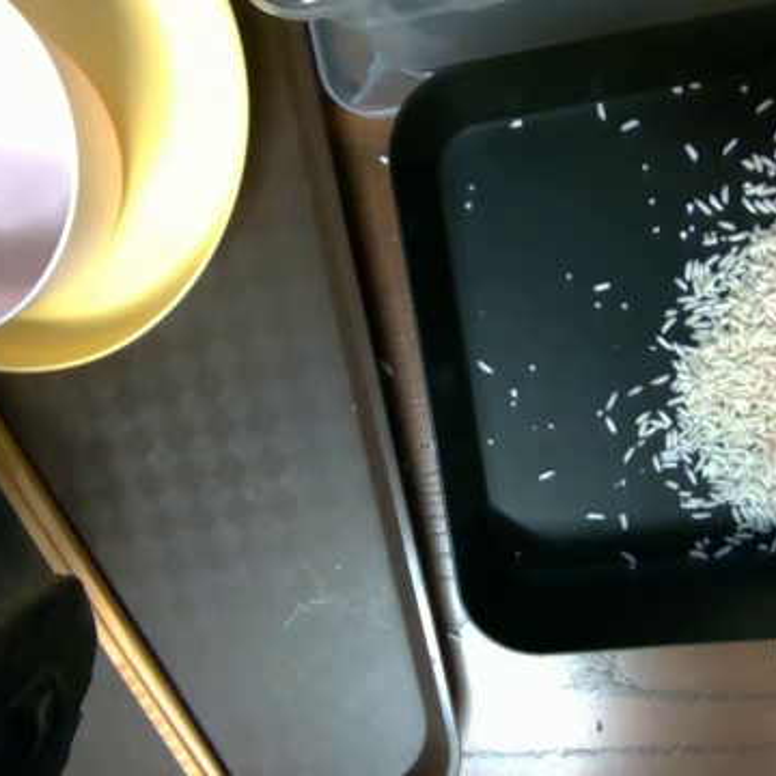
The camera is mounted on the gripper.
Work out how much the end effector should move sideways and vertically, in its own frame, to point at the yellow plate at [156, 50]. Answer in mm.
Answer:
left by 99 mm and up by 77 mm
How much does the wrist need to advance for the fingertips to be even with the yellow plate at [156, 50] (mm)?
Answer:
204 mm
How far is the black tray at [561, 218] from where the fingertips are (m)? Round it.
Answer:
0.18 m
